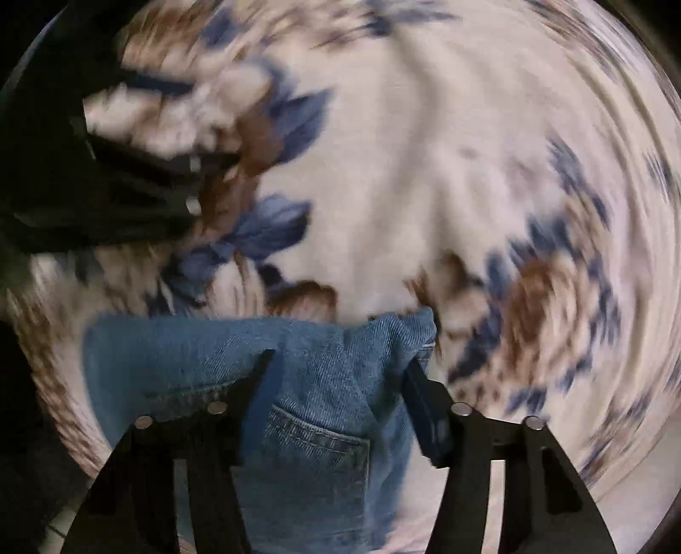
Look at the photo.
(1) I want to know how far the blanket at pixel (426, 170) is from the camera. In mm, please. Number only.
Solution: 133
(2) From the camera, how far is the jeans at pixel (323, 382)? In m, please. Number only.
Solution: 0.104
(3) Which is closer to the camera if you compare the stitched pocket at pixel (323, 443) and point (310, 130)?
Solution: stitched pocket at pixel (323, 443)
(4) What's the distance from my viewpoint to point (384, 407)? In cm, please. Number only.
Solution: 10.4
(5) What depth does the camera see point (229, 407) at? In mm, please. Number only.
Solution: 69
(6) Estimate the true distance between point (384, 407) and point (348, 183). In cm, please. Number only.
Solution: 11.5
